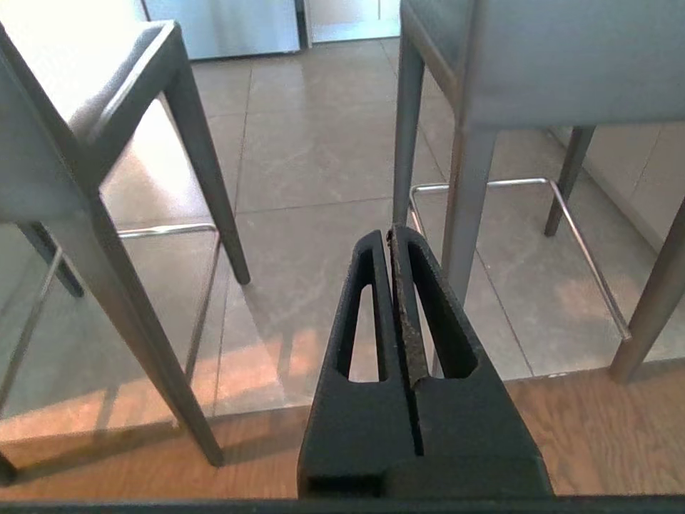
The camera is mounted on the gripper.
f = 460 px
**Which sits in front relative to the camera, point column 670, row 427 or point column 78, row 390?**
point column 670, row 427

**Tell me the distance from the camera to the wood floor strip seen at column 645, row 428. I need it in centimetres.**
75.7

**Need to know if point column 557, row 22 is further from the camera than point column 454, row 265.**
No.

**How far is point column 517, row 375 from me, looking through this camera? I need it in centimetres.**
84.6

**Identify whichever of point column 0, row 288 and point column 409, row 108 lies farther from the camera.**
point column 0, row 288

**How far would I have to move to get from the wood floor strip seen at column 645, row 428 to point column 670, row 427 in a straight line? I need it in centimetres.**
4.2

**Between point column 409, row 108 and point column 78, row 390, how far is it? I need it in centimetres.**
81.8

